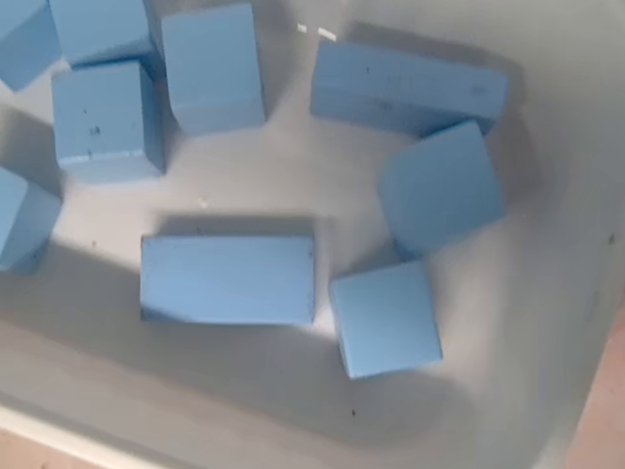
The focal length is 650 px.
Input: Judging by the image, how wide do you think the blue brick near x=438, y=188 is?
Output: The width of the blue brick near x=438, y=188 is 35 mm.
